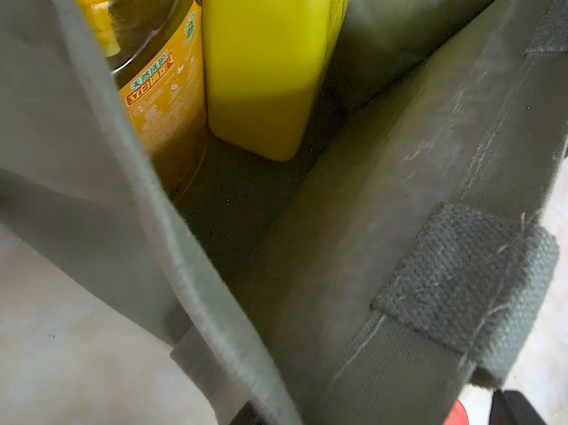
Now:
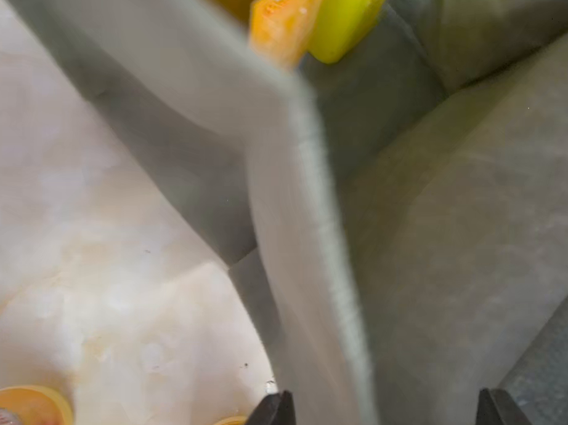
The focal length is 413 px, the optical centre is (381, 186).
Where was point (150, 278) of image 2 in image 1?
[55, 364]
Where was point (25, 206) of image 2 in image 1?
out of view
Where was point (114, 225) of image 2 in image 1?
[13, 314]
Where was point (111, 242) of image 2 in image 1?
[10, 332]
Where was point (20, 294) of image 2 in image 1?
out of view
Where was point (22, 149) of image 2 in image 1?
out of view
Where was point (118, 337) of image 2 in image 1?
out of view
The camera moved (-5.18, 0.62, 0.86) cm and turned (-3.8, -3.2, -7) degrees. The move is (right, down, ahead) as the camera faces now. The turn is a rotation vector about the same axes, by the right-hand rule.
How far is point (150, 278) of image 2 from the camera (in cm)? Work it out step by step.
In image 1: (55, 364)
Lens distortion: small, but non-square pixels can throw off triangulation
Estimated depth ≈ 27.8 cm
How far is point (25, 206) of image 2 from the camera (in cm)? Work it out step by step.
In image 1: out of view, so can't triangulate
Estimated depth ≈ 26.2 cm
